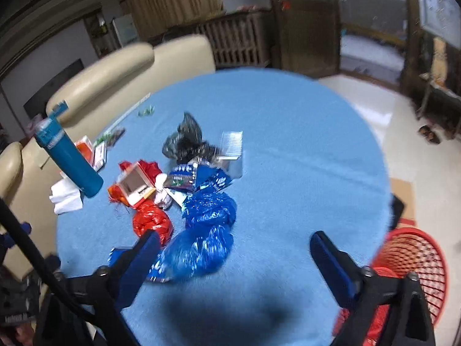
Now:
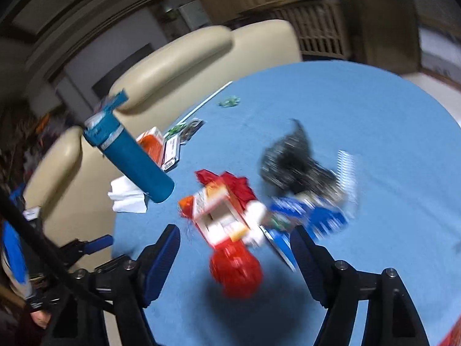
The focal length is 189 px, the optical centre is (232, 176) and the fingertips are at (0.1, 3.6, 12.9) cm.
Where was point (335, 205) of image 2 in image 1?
[216, 164]
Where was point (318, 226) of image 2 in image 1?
[204, 180]
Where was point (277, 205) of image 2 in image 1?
[174, 170]
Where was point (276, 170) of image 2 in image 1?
[174, 149]
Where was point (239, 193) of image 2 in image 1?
[151, 172]
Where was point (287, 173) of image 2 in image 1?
[182, 151]
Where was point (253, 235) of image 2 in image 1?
[161, 196]
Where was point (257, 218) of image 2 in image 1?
[162, 182]
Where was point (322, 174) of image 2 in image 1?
[207, 147]
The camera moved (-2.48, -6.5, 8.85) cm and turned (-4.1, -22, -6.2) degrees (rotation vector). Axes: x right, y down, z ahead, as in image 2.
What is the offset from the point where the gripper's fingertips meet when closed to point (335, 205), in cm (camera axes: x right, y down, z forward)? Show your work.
Same point in image 1: (216, 164)
Lens distortion: noticeable, but triangulation still works here
Corrected for the turn = (216, 164) rotated by (4.1, 22, 6.2) degrees = (293, 152)
Shift in y = 152 - 205 = -53 px
Pixels from centre = 152 - 176 = -24 px
Depth = (focal length * move down - pixels from centre * move ahead) / shift = (189 * (-6.5) - (-24) * 8.85) / (-53) = (-1228.5 - (-212.4)) / (-53) = -1016.1 / (-53) = 19.2 cm
Right of the camera ~ 11.8 cm
Down from the camera ~ 3.3 cm
Offset = (right, down, depth) - fingertips = (11.8, 3.3, 19.2) - (0.1, 3.6, 12.9) = (11.7, -0.3, 6.3) cm
Between the fingers? no
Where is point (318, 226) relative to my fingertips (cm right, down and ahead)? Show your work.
Same point in image 1: (204, 180)
Lens distortion: too large to triangulate
Depth ~ 19.6 cm
Right of the camera ~ 9.9 cm
Down from the camera ~ 5.8 cm
Offset = (right, down, depth) - fingertips = (9.9, 5.8, 19.6) - (0.1, 3.6, 12.9) = (9.8, 2.2, 6.7) cm
Between the fingers? no
